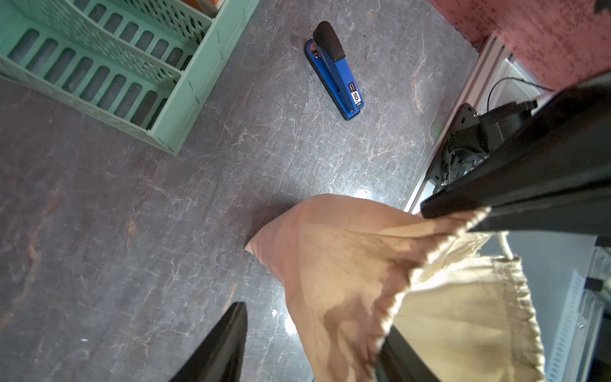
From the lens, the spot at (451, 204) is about 87 millimeters away.
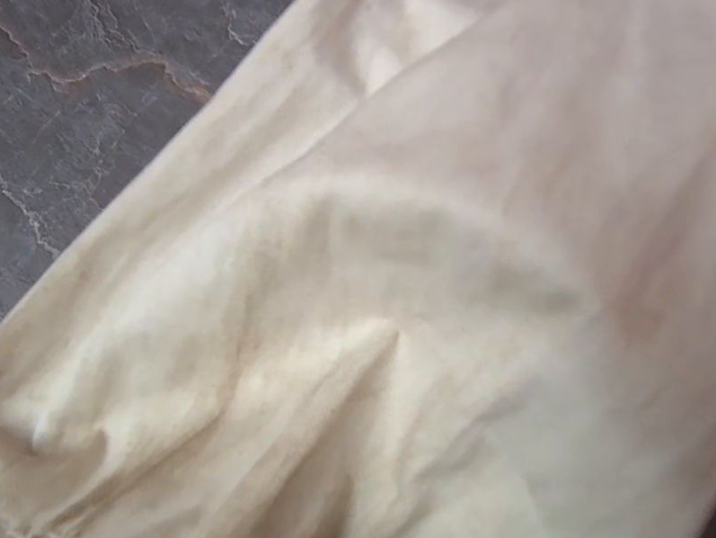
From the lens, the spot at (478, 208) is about 94 millimeters away.
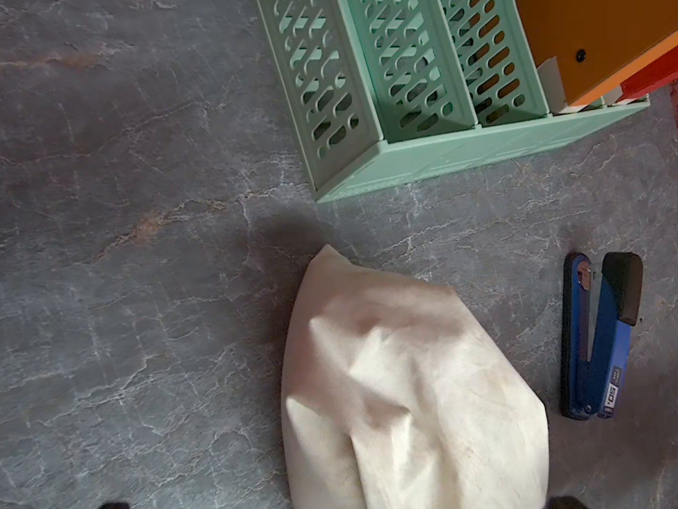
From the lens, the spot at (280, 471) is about 268 millimeters away.
